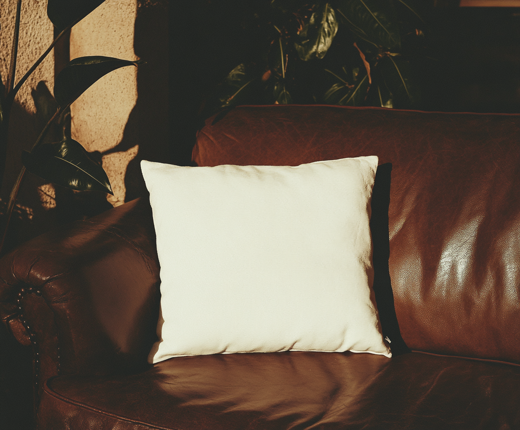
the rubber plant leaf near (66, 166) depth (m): 1.3
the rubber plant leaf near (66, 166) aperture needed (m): 0.1
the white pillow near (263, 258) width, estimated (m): 0.4
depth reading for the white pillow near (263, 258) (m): 1.2
